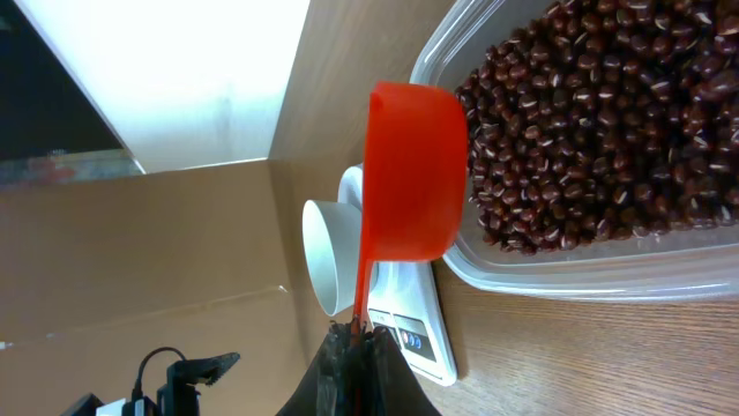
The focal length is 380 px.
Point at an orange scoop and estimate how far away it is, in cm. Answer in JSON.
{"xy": [417, 125], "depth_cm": 10.0}
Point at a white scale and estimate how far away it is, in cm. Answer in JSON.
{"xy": [404, 307], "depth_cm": 36.3}
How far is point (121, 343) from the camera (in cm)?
100.3
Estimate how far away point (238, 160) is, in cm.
116.7
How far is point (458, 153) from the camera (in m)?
0.101
